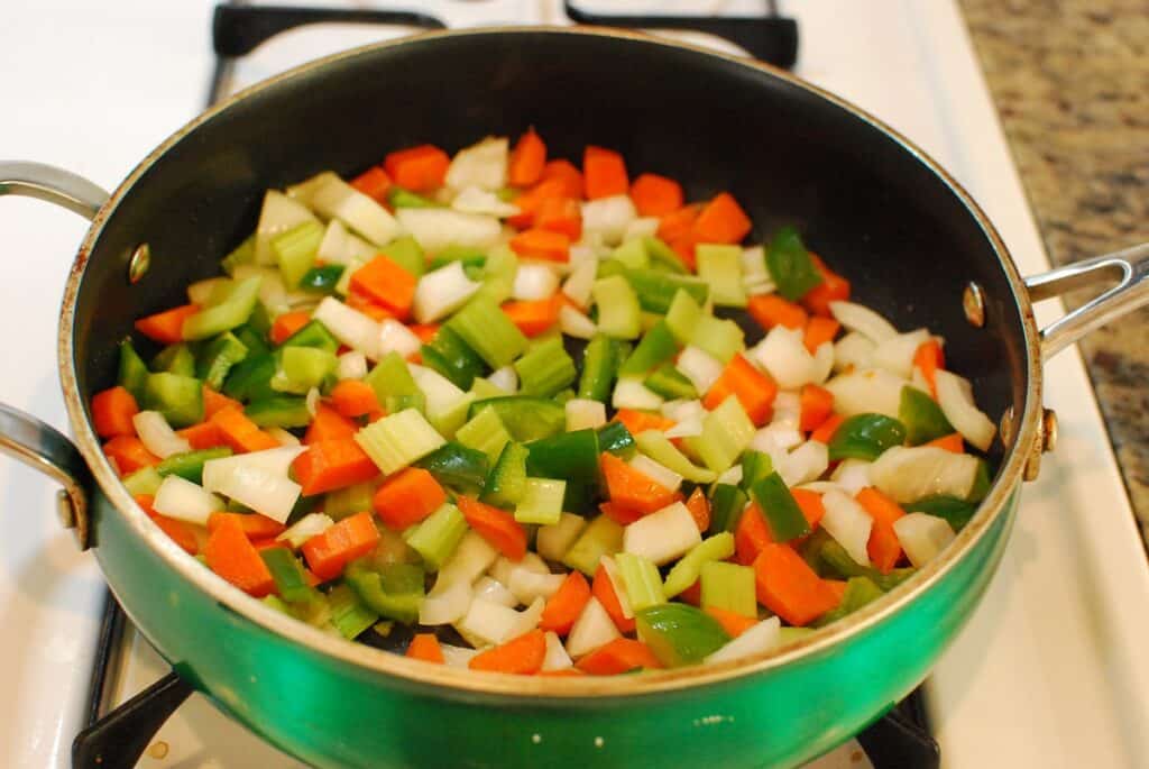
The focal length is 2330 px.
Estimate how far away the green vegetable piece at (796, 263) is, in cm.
65.9
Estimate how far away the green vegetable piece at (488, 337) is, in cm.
63.5
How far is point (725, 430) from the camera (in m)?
0.61
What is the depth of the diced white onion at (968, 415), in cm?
61.5
